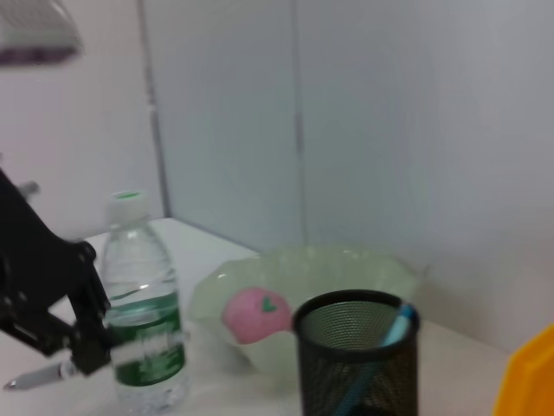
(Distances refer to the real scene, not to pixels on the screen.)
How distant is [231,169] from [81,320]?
1.484 ft

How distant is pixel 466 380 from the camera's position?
44.5cm

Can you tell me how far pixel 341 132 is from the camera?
57.7cm

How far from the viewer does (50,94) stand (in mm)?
838

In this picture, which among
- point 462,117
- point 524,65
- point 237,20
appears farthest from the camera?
point 237,20

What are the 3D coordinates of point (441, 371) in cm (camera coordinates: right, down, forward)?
(13.8, 14.1, 46.0)

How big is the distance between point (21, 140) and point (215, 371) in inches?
21.67

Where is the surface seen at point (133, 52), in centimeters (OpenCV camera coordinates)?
(-25.3, -26.6, 89.6)

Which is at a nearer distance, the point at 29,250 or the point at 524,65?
the point at 29,250

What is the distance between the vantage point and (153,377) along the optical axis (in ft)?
1.373

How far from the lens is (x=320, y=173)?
620 millimetres

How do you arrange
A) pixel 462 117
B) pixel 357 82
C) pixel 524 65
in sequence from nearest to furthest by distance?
1. pixel 524 65
2. pixel 462 117
3. pixel 357 82

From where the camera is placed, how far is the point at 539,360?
0.266m

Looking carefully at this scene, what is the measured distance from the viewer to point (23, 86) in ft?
2.672

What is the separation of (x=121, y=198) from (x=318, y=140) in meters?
0.282

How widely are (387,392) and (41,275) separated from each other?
21.8 cm

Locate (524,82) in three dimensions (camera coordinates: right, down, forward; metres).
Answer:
(0.187, -0.098, 0.410)

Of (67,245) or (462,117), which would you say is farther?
(462,117)

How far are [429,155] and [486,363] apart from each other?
0.633 feet

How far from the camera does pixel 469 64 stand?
44.1 cm

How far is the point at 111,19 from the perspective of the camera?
0.864m

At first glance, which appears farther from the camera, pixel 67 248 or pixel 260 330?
pixel 260 330

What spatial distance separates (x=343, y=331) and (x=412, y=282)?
0.156m
